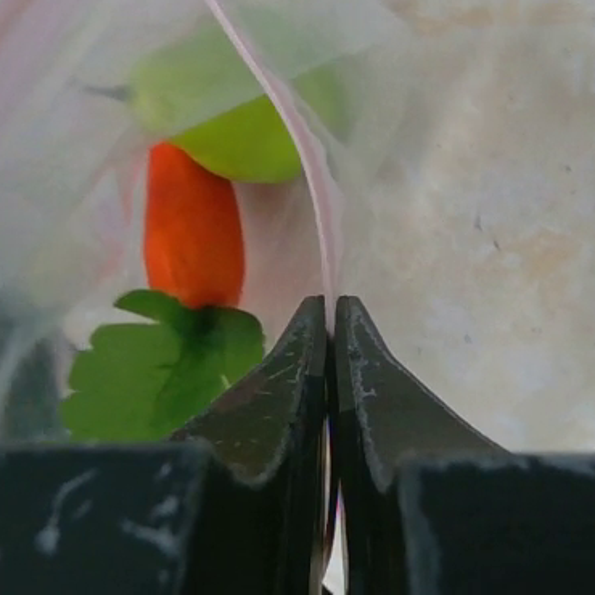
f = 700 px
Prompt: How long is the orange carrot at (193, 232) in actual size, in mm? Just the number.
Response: 62

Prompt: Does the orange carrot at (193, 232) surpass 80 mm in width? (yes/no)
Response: no

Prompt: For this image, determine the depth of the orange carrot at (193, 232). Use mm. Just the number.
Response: 280

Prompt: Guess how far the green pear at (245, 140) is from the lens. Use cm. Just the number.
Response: 27.3

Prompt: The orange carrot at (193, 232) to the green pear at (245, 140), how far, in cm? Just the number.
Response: 4.3

